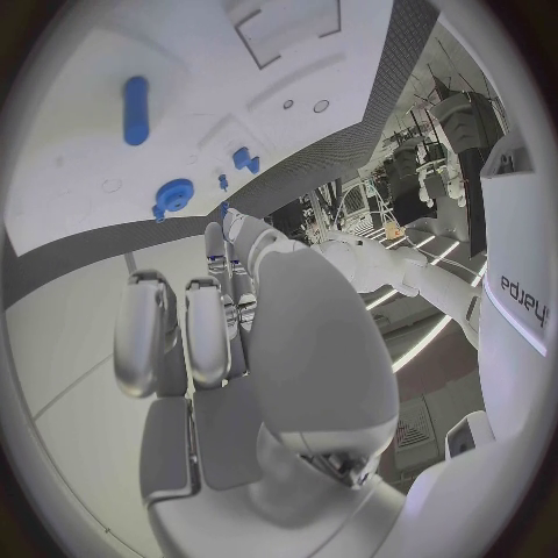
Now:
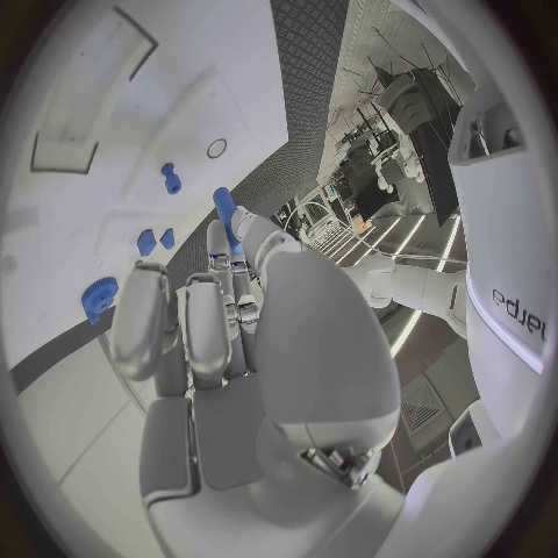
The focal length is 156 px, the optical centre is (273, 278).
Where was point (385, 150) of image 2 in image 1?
[432, 162]
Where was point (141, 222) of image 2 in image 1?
[246, 138]
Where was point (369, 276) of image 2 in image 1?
[403, 263]
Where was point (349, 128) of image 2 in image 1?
[400, 128]
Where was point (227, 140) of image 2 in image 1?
[329, 102]
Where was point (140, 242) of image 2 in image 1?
[236, 155]
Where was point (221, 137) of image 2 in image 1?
[327, 99]
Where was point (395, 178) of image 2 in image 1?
[437, 194]
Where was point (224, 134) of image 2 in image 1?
[330, 98]
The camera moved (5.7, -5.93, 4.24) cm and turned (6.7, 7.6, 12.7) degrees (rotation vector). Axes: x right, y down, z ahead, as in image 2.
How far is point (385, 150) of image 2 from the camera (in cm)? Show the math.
In image 1: (432, 162)
Lens distortion: too large to triangulate
Depth by eye ≈ 150.6 cm
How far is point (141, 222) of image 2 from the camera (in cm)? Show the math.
In image 1: (246, 138)
Lens distortion: too large to triangulate
Depth by eye ≈ 12.9 cm
